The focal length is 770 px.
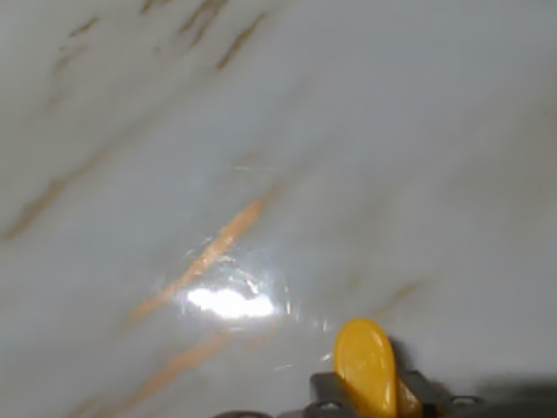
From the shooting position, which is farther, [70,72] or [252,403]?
[70,72]

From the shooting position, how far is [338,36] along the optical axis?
29.6 centimetres

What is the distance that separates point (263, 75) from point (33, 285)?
0.390ft

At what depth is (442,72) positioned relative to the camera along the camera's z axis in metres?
0.290

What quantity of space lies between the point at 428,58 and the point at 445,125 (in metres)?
0.026

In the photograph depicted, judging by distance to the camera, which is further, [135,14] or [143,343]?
[135,14]

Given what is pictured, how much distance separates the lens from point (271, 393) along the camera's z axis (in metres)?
0.274

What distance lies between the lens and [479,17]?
292mm

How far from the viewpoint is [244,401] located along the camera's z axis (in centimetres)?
27.4

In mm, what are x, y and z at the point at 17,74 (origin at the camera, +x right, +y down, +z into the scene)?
(-105, -54, 305)

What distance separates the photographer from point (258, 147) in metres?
0.291

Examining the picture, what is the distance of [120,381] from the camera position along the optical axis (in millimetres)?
280

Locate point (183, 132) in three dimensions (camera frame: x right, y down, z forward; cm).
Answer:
(-3.7, -3.0, 29.5)

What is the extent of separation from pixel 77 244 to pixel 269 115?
8.9cm

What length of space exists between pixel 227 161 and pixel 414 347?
0.096 m

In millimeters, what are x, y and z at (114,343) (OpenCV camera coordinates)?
(-61, 50, 282)

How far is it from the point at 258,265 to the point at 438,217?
6.7 centimetres

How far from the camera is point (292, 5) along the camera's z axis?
300mm

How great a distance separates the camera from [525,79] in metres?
0.287

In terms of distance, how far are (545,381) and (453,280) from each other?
4.5 cm
